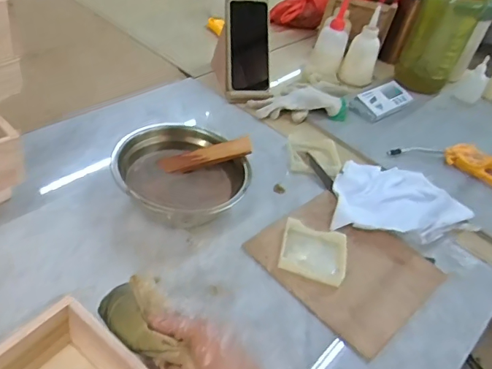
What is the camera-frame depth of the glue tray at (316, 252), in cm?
54.3
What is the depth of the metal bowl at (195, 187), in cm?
58.6
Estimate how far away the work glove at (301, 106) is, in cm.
82.0
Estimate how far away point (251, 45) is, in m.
0.82
